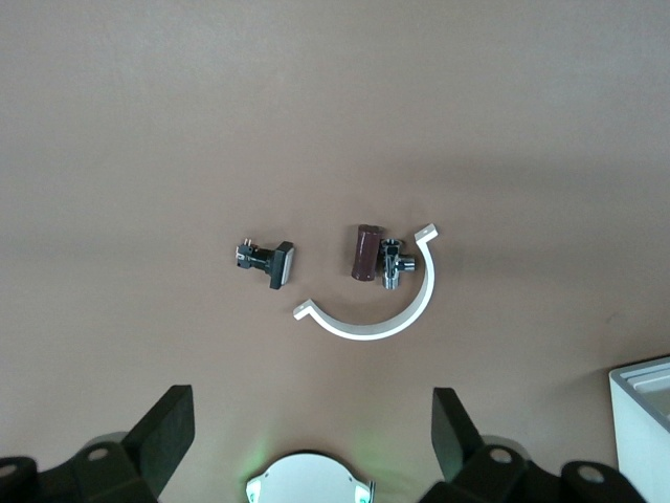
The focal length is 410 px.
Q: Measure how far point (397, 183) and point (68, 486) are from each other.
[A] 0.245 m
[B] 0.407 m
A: [B] 0.407 m
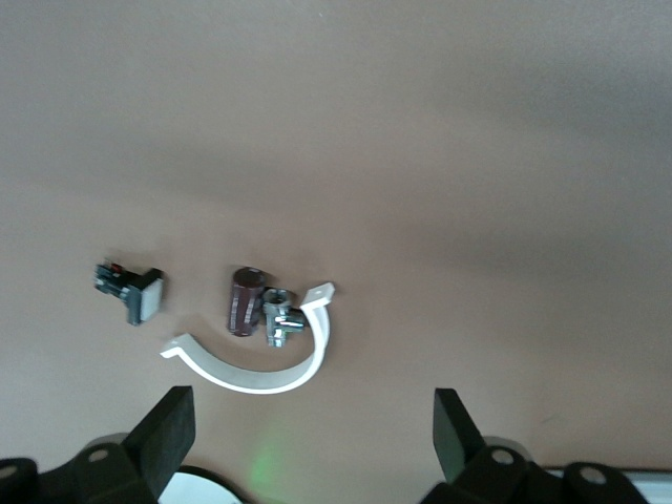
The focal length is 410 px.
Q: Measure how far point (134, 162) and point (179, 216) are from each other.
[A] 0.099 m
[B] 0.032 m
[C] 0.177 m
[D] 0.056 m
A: [D] 0.056 m
